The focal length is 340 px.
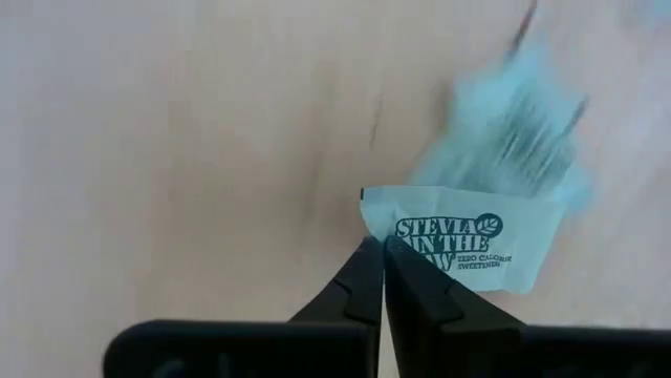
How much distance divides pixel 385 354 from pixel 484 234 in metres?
0.059

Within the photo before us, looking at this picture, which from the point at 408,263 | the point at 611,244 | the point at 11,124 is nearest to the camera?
the point at 408,263

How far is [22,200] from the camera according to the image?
0.109m

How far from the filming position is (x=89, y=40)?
102mm

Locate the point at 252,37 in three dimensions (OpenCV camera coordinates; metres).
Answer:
(-0.027, -0.048, 0.105)

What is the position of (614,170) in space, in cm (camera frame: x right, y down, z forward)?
(10.1, -0.8, 12.2)

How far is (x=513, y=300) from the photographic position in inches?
5.07

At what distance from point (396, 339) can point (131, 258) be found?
0.092m

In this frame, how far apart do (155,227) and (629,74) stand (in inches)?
6.72

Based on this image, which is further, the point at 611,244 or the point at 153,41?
the point at 611,244

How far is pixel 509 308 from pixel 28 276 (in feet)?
0.563

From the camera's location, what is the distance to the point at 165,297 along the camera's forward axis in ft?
0.389

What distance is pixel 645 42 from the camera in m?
0.114

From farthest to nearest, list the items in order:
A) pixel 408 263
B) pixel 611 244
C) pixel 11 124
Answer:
pixel 611 244 > pixel 11 124 > pixel 408 263

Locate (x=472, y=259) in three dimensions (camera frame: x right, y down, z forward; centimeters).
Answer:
(4.6, 2.3, 11.6)

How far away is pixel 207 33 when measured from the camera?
10.4 cm

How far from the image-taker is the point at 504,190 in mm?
117

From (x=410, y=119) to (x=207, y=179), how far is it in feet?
0.231

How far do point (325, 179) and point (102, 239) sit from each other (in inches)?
3.07

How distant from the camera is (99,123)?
0.106m

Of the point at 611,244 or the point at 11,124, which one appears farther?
the point at 611,244

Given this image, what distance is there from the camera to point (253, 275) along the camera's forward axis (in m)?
0.120
